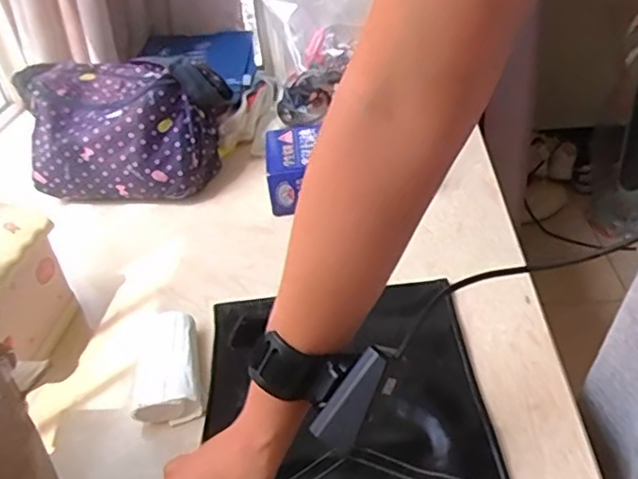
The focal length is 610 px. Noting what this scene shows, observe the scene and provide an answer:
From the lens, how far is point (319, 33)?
1.08 metres

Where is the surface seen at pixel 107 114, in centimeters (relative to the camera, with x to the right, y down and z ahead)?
(-30.7, -18.1, 92.2)

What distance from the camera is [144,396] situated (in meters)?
0.61

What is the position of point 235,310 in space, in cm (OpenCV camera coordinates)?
(-9.8, 8.5, 72.1)

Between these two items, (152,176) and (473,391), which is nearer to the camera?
(473,391)

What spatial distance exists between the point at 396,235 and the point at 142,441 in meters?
0.39

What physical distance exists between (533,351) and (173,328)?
1.285 feet

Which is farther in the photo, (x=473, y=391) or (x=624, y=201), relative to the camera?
(x=624, y=201)

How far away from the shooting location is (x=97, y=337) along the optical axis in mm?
715

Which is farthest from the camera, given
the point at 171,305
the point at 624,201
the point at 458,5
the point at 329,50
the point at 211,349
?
the point at 624,201

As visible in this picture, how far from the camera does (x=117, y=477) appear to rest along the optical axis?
1.839 feet

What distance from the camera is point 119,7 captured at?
1.12m

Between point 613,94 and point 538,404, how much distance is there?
60.86 inches

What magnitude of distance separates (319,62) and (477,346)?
0.66m

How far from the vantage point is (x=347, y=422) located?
35.9cm

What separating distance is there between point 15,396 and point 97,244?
47.9 cm

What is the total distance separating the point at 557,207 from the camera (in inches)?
74.16

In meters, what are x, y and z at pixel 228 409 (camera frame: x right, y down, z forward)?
(-0.089, 0.169, 0.600)

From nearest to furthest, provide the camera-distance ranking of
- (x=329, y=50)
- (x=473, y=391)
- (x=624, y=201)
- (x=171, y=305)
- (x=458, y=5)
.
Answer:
(x=458, y=5), (x=473, y=391), (x=171, y=305), (x=329, y=50), (x=624, y=201)

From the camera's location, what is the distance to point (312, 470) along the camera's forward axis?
52.4 cm

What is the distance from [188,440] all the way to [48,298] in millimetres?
256

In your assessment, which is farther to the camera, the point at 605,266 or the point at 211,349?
the point at 605,266

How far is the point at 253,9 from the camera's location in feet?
3.94
